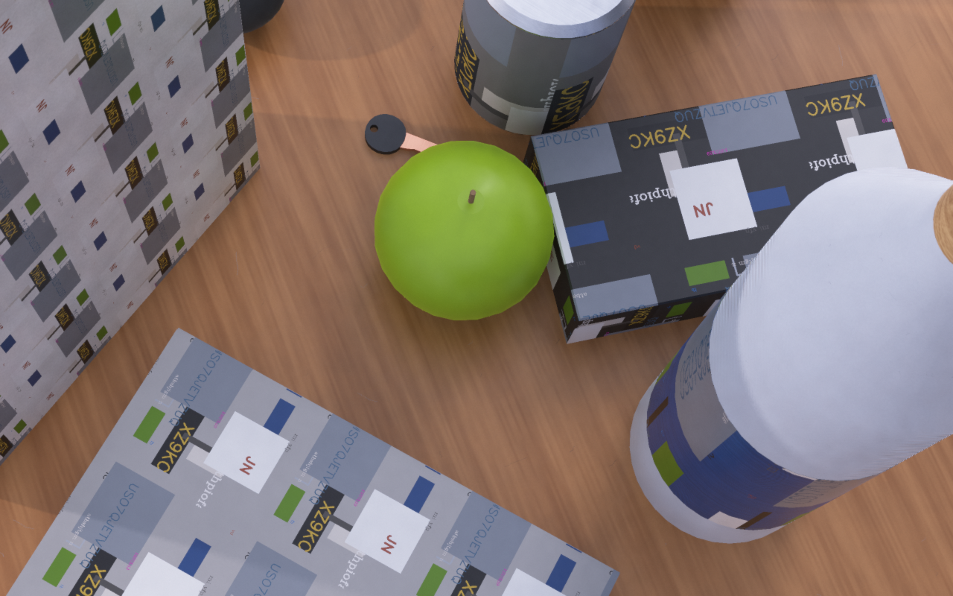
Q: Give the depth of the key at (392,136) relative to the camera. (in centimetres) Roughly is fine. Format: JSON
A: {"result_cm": 72}
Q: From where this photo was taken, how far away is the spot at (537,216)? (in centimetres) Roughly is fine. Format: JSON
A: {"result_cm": 65}
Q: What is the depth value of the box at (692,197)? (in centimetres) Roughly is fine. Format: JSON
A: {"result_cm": 69}
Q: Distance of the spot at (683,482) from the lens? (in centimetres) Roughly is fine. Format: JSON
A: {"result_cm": 62}
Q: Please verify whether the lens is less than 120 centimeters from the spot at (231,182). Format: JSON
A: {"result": true}
